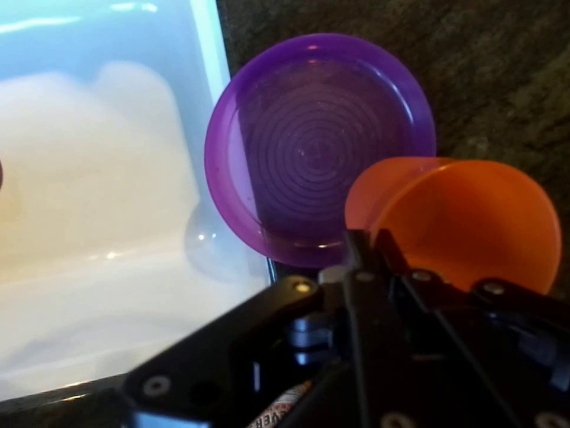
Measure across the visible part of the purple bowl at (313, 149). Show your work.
Physical size ≈ 18.5 cm
Opposite edges: (231, 228), (390, 54)
Size in the image = √((390 - 231)² + (228 - 54)²) = 236 px
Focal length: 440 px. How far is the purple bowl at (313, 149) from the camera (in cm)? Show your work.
Depth = focal length × physical size / size in the image = 440 × 18.5 / 236 = 34.5 cm
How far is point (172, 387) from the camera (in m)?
0.09
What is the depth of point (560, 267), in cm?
43.3
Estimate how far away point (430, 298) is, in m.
0.12
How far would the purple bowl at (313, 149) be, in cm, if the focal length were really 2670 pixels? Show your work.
Depth = focal length × physical size / size in the image = 2670 × 18.5 / 236 = 209.3 cm
